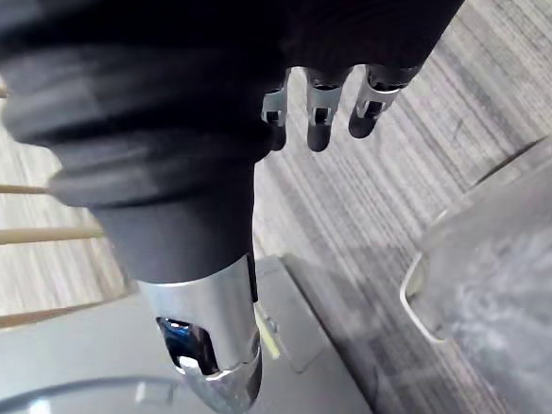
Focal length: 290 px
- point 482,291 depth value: 0.364 m
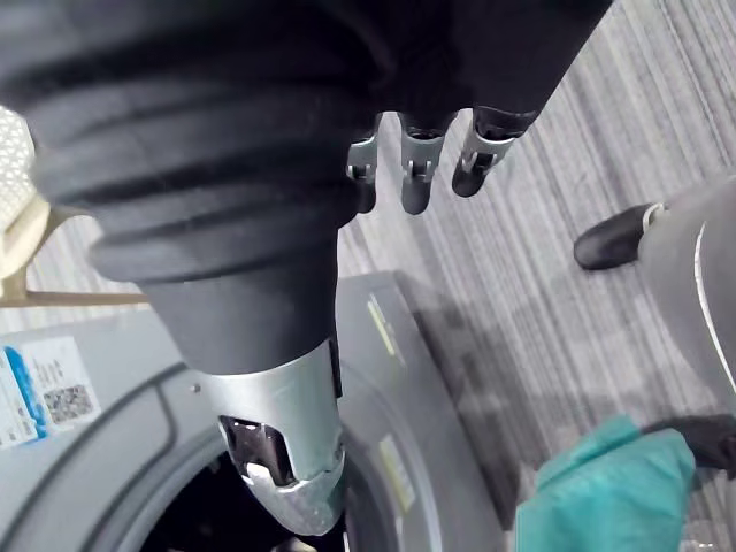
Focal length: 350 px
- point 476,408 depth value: 0.632 m
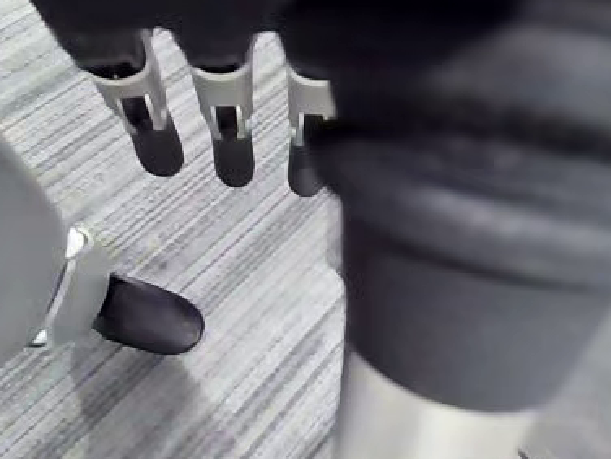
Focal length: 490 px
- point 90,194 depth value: 0.563 m
